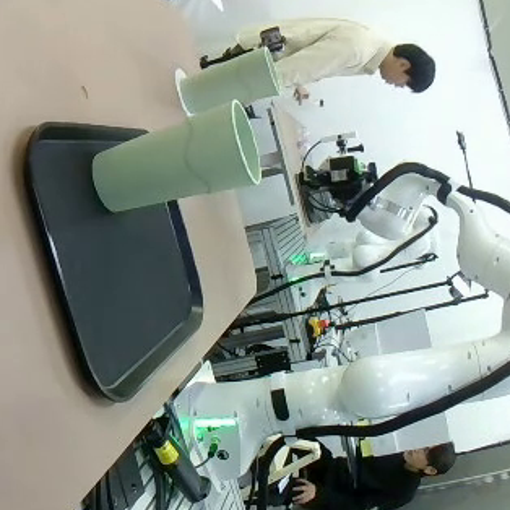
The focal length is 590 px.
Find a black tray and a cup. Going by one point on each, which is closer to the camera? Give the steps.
Black tray: at (125, 272), depth ≈ 62.1 cm
Cup: at (208, 153), depth ≈ 51.8 cm
Compare the depths: 51.8 < 62.1
Answer: cup
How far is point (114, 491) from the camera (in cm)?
76.8
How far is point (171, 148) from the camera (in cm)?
53.1
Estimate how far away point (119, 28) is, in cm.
74.6
